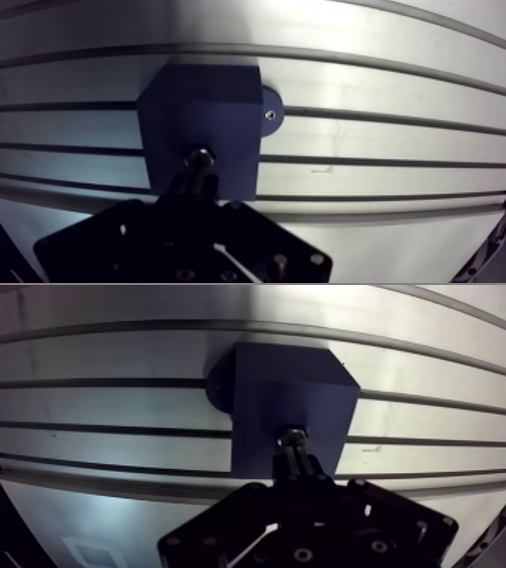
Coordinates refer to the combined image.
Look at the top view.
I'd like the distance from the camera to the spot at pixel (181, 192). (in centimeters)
Somewhere near 14.3 cm.

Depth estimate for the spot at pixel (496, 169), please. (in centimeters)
It's about 28.1 cm away.

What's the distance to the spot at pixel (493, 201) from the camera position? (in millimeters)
317 mm.

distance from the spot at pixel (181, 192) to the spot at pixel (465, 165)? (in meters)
I'd say 0.325 m.

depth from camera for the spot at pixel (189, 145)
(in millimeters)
I'd estimate 171 mm.

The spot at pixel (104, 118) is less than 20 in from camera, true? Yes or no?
yes

